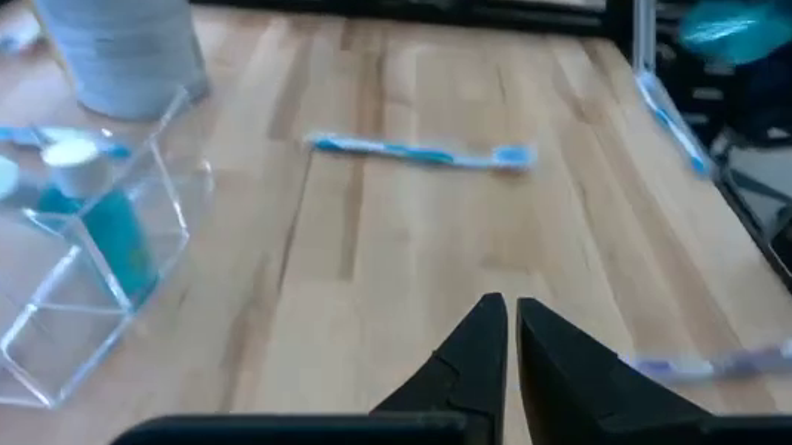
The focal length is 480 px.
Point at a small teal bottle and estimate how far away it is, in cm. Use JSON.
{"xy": [80, 169], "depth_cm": 22.5}
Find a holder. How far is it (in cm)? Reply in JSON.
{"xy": [64, 309], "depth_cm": 27.1}
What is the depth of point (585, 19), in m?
0.663
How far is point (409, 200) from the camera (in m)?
0.374
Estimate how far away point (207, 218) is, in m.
0.335
